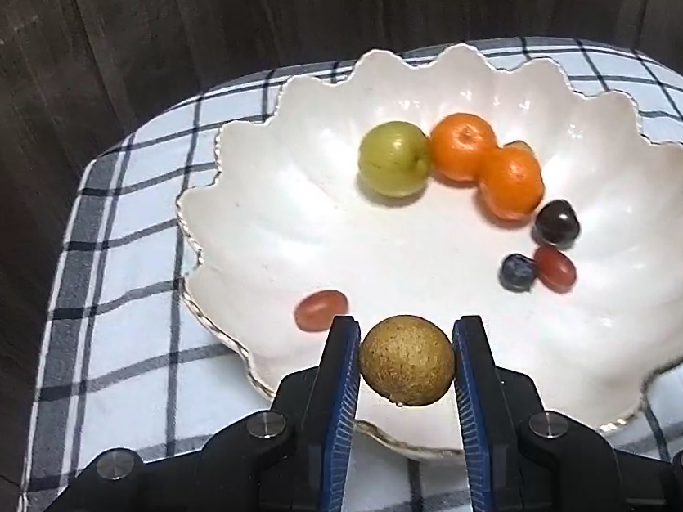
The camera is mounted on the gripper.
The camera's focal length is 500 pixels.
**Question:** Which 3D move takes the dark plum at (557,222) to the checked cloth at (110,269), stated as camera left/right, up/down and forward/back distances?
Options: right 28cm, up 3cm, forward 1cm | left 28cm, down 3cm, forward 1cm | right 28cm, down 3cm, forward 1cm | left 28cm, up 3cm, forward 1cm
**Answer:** left 28cm, down 3cm, forward 1cm

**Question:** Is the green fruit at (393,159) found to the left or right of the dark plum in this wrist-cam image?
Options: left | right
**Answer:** left

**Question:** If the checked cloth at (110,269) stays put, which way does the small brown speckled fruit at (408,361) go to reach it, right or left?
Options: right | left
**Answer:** left

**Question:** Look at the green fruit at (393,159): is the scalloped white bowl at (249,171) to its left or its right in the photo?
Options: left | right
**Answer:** left

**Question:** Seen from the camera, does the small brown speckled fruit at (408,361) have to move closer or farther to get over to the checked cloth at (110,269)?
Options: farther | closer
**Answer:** farther

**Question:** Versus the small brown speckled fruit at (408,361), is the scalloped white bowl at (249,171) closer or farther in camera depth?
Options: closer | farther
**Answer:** farther

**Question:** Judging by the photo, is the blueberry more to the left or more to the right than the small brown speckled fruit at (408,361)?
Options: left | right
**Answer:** right

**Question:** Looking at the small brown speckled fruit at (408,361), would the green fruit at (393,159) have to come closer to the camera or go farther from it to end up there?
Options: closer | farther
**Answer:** closer

